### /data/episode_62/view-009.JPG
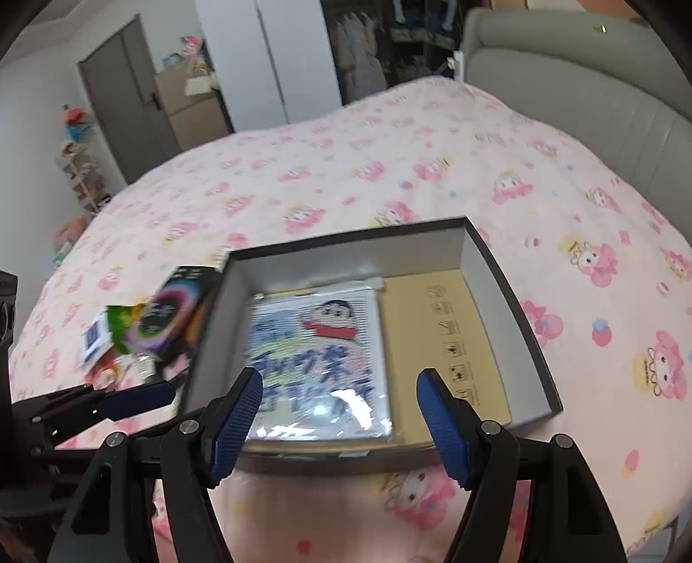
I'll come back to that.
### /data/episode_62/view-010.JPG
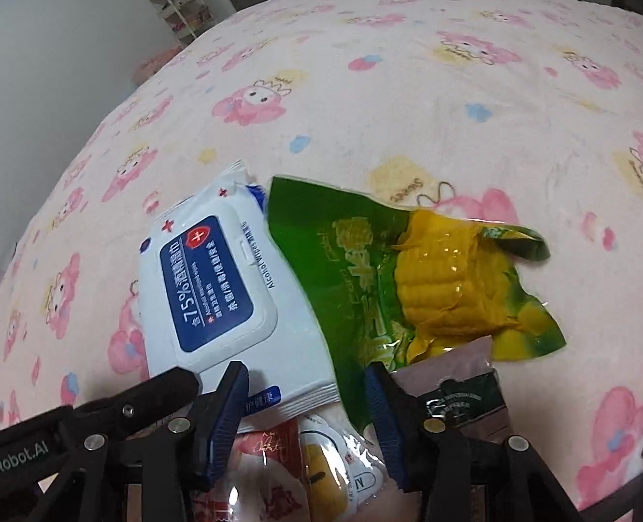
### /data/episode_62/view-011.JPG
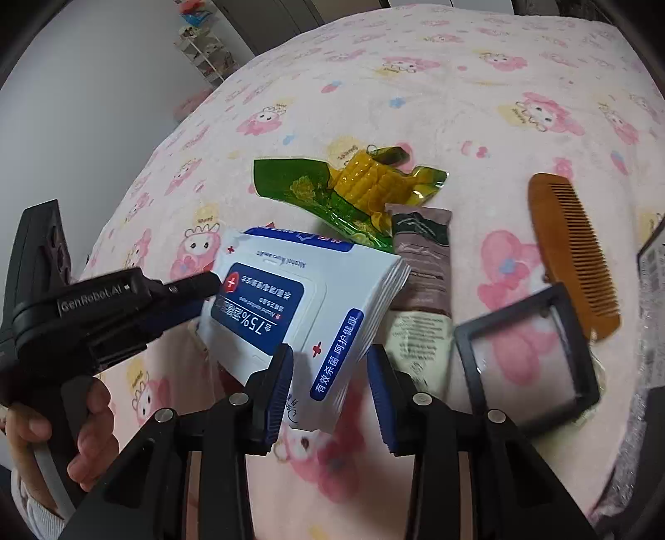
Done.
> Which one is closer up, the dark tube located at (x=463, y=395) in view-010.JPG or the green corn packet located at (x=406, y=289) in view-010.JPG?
Closer: the dark tube
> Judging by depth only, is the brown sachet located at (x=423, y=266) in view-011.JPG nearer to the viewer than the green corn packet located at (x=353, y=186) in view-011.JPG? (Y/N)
Y
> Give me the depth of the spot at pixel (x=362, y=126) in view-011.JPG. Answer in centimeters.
Close to 23.0cm.
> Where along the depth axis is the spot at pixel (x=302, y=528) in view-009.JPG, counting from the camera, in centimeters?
Around 19.2cm.
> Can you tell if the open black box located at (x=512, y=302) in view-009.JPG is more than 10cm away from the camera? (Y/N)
Y
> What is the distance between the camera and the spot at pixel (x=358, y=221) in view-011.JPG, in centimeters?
It's roughly 17.9cm from the lens.
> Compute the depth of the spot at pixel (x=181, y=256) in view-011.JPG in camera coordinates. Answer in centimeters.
It's about 24.7cm away.
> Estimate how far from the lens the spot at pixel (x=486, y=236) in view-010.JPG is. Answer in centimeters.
Approximately 11.1cm.
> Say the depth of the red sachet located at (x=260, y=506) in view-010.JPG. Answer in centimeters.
About 9.7cm.
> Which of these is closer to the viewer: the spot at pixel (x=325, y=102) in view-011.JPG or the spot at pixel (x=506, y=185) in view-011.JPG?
The spot at pixel (x=506, y=185) in view-011.JPG is in front.
